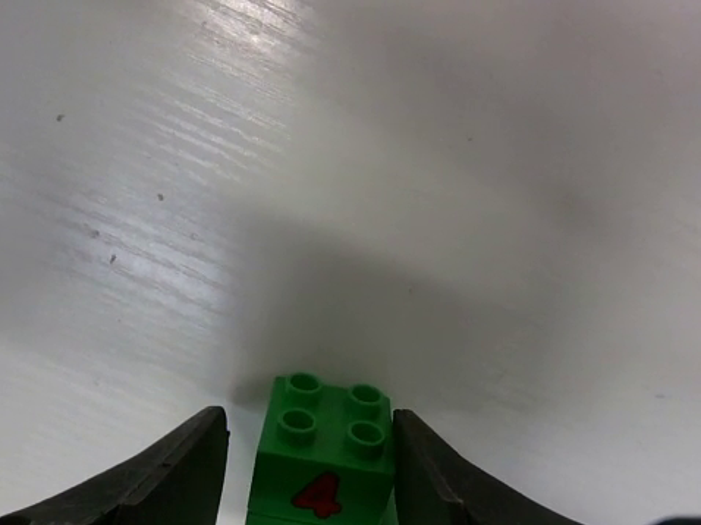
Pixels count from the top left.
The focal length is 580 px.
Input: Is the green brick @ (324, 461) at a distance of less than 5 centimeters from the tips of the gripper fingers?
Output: Yes
